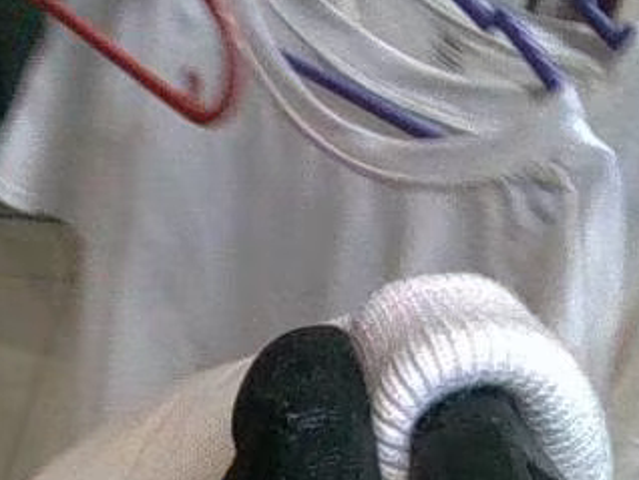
Which is at less depth: pixel (x=131, y=7) or pixel (x=115, y=362)?
Answer:
pixel (x=131, y=7)
So is pixel (x=493, y=203) further from the camera than 80 centimeters, would you say? Reply YES or NO.
Answer:
NO
distance from camera to pixel (x=481, y=454)?
Answer:
roughly 6.9 centimeters
Pixel (x=216, y=328) is how far from the camera?
Answer:
roughly 51.6 centimeters
How far is pixel (x=248, y=153) from me, looking through this camera?
Answer:
roughly 45.7 centimeters
I'd like the distance from the camera to pixel (x=316, y=163).
Answer:
roughly 43.2 centimeters
